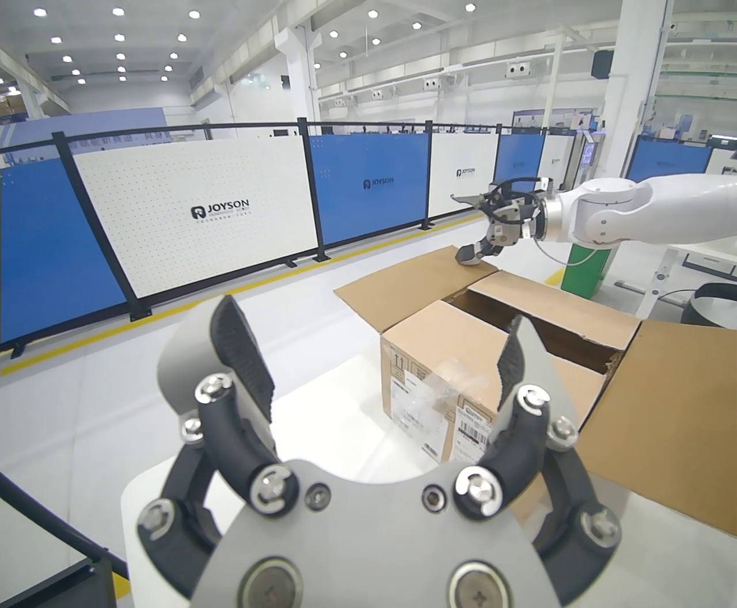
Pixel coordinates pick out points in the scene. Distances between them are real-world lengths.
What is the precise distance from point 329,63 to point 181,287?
982.9cm

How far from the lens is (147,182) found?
66.45 inches

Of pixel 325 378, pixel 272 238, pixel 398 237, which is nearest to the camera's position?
pixel 325 378

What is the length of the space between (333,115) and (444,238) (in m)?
8.073

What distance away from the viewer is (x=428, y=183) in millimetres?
3168

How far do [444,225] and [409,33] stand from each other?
26.353ft

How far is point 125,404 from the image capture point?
1246 mm

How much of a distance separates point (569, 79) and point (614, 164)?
2397 millimetres

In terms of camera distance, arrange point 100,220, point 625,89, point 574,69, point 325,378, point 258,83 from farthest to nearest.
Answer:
1. point 258,83
2. point 574,69
3. point 625,89
4. point 100,220
5. point 325,378

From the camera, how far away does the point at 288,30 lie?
703.2 cm

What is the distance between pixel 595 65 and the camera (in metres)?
5.211

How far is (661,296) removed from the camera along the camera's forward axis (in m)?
1.834

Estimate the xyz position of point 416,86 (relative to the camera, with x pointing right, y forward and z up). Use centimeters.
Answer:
(115.9, 774.5, 633.8)

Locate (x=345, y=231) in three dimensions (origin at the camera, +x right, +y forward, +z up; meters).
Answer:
(-0.301, 2.761, 0.737)

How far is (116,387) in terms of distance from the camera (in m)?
1.340

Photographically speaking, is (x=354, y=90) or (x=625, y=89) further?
(x=354, y=90)

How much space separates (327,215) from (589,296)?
2.197m

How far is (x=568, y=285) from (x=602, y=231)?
183.9 centimetres

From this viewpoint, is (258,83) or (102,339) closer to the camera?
(102,339)

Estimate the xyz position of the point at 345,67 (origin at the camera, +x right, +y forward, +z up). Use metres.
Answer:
(-0.964, 8.268, 7.411)

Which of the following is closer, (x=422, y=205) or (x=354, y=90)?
(x=422, y=205)

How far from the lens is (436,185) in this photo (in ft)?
10.687

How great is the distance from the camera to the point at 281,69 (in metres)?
7.764
